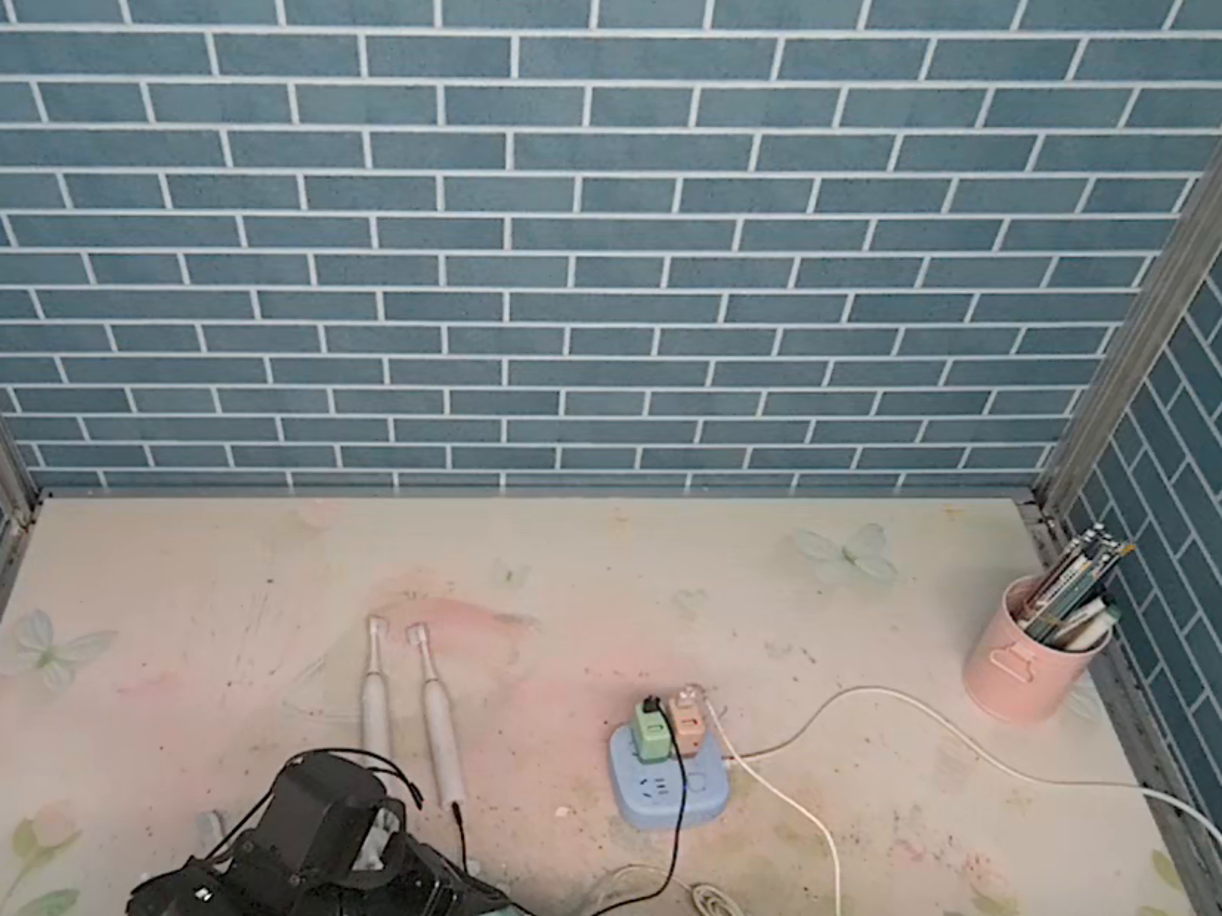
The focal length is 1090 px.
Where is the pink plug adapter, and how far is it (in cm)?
(689, 705), 96.1 cm
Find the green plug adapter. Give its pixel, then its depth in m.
(652, 742), 0.949 m
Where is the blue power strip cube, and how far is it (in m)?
(647, 792), 0.966 m
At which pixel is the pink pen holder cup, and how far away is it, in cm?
(1038, 637), 100.2 cm
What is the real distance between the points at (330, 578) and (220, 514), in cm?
16.7
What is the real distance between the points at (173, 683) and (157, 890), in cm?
48.8
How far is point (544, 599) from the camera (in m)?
1.148
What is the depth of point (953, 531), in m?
1.224
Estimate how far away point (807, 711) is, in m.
1.053
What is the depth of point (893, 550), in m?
1.197
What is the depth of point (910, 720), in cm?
104.9
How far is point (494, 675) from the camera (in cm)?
108.3
